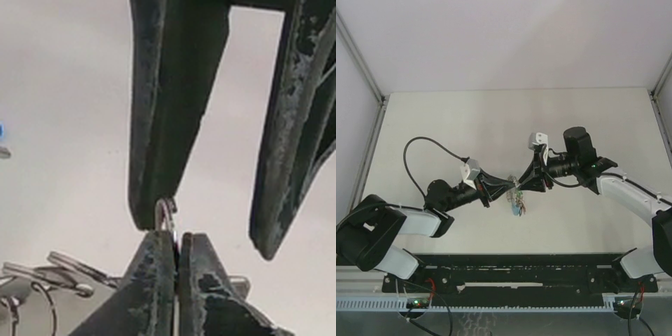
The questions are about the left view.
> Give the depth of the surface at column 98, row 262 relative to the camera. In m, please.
0.37
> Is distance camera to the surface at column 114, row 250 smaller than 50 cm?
Yes.
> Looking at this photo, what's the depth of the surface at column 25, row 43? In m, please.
0.50
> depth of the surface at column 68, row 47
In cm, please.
51
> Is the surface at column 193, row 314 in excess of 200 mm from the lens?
No.
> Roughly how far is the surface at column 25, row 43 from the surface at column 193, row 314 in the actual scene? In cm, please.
43
